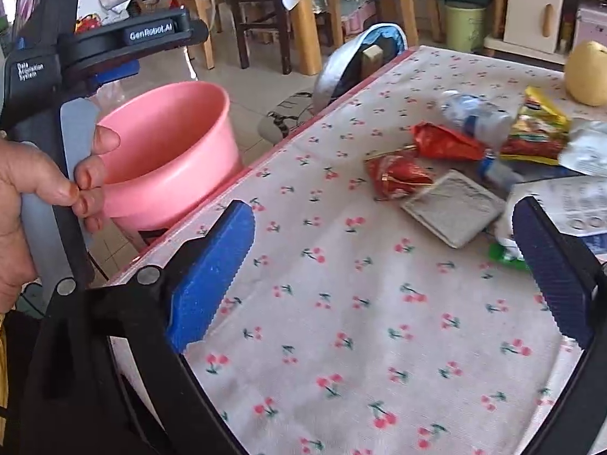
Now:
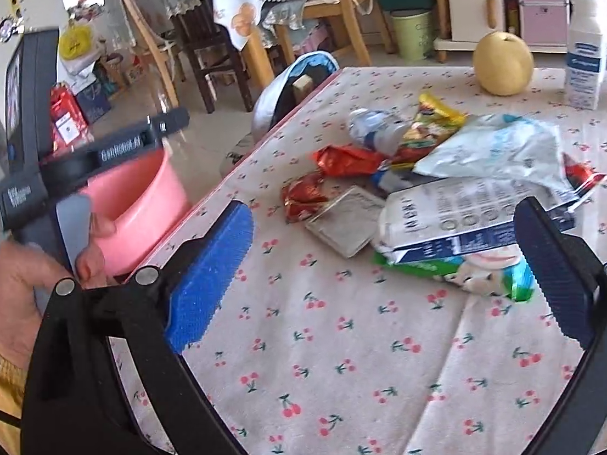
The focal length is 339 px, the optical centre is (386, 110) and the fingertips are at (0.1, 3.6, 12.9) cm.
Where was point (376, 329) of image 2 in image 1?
[485, 329]
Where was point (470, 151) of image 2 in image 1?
[599, 153]
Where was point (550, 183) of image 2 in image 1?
out of view
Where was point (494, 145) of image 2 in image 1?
out of view
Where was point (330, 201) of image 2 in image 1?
[429, 183]
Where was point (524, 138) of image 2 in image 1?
out of view
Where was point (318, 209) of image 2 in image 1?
[415, 190]
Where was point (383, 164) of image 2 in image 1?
[488, 152]
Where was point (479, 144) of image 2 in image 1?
[605, 148]
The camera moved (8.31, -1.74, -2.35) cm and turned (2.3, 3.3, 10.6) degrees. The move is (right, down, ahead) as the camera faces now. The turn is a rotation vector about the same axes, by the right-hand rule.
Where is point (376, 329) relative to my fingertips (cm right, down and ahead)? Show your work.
In image 1: (485, 329)
Lens distortion: too large to triangulate
Depth by eye ≈ 19.5 cm
Right of the camera ≈ -0.7 cm
Down from the camera ≈ 14.8 cm
From the fingertips = (right, down, depth) − fingertips = (-0.7, 14.8, 19.5) − (0.1, 3.6, 12.9) = (-0.8, 11.2, 6.6) cm
Would closing now pinch that exact spot? no
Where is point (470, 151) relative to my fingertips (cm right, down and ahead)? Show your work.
In image 1: (599, 153)
Lens distortion: too large to triangulate
Depth by eye ≈ 23.7 cm
Right of the camera = (x − centre x) × depth / focal length = (470 − 386) × 23.7 / 339 = 5.9 cm
Down from the camera = (y − centre y) × depth / focal length = (151 − 110) × 23.7 / 339 = 2.9 cm
From the fingertips = (right, down, depth) − fingertips = (5.9, 2.9, 23.7) − (0.1, 3.6, 12.9) = (5.8, -0.7, 10.8) cm
Would closing now pinch that exact spot? no
